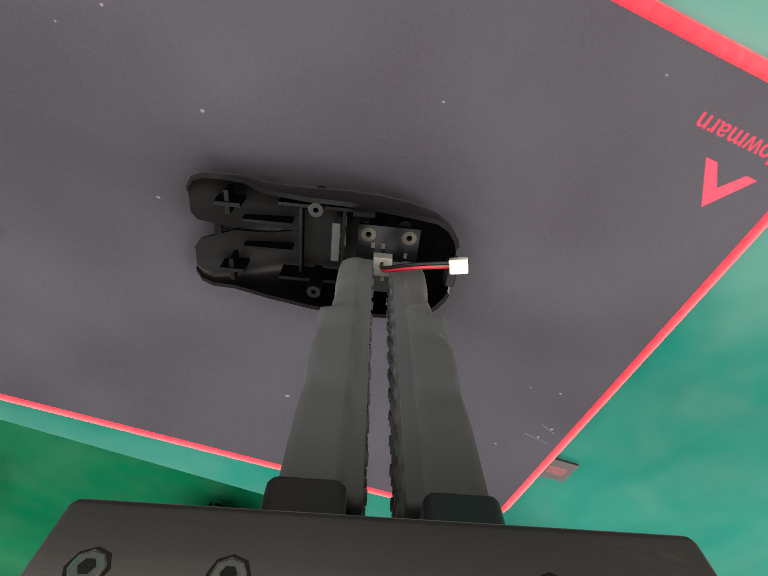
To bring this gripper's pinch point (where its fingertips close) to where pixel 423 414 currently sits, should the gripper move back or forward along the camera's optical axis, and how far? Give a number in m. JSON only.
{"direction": "back", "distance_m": 0.075}

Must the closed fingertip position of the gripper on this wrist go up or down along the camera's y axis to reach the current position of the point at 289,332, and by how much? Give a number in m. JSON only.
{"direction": "down", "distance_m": 0.022}

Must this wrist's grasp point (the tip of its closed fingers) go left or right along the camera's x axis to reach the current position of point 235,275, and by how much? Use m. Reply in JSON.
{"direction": "left", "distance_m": 0.056}

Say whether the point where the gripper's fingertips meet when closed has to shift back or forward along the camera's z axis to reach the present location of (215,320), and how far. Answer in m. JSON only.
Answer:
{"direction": "forward", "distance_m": 0.038}

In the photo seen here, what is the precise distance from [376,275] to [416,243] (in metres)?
0.02

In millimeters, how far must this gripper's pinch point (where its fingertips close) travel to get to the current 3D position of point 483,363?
78

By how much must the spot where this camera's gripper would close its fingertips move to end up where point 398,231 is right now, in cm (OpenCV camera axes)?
(0.6, -1.7, -0.9)

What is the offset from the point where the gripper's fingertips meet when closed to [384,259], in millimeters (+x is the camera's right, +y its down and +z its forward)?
(2, -7, -8)

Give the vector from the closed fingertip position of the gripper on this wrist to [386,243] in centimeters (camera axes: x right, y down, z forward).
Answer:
(0.2, -1.3, -0.6)

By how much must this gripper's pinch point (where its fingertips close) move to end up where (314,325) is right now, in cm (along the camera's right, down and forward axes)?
(-2.9, 1.9, 3.9)

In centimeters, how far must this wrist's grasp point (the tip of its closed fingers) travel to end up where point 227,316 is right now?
7.8

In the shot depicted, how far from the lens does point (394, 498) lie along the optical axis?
85 millimetres

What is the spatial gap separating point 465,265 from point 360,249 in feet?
0.13

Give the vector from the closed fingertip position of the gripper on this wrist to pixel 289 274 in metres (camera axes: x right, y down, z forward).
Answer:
(-0.035, -0.003, 0.013)

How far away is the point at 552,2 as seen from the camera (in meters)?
0.14

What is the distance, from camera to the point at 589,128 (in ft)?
0.53

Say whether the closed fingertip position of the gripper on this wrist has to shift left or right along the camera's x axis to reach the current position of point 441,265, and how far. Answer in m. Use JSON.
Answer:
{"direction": "right", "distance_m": 0.019}

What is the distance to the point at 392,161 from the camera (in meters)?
0.17

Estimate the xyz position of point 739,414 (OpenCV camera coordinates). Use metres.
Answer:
(0.181, 0.064, 0.239)

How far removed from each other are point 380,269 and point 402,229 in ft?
0.05
